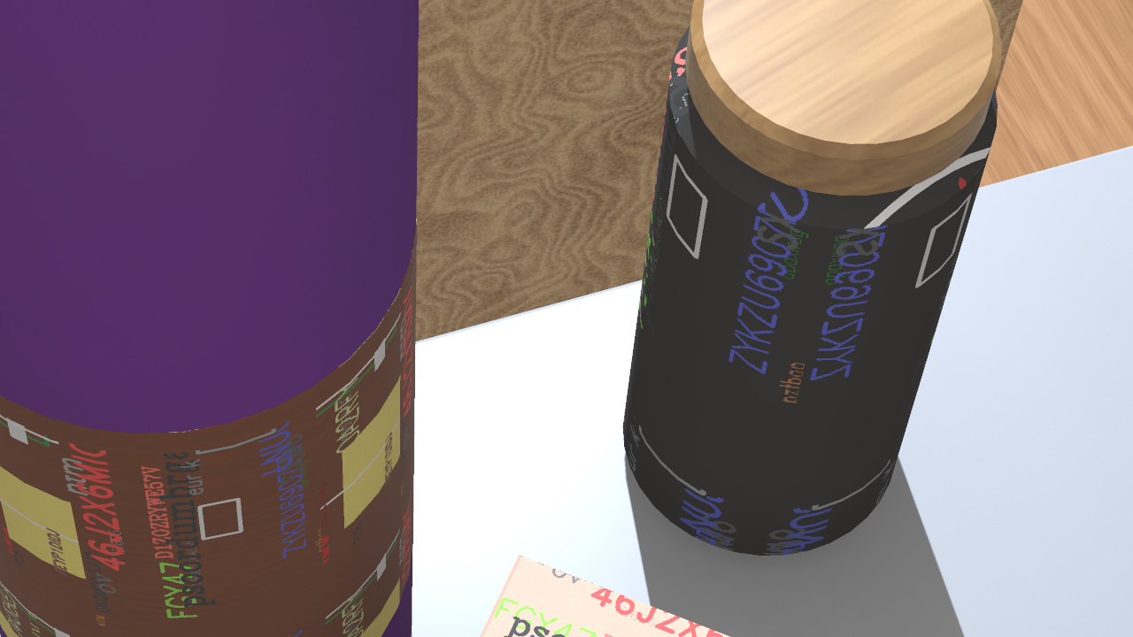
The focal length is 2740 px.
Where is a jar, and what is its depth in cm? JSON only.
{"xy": [801, 257], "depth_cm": 51.5}
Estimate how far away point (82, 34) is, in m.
0.375
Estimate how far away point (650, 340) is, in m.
0.576
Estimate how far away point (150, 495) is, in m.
0.465
